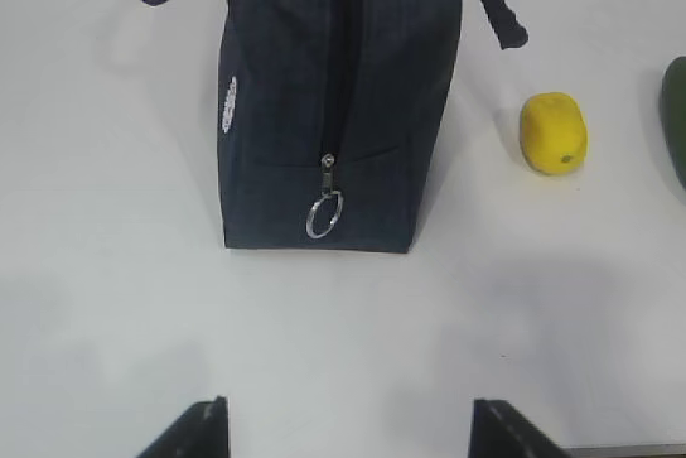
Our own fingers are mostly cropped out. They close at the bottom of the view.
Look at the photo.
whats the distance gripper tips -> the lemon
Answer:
41.1 centimeters
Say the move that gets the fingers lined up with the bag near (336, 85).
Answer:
0.5 centimeters to the left, 5.3 centimeters up
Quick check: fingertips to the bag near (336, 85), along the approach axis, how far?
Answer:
22.4 centimeters
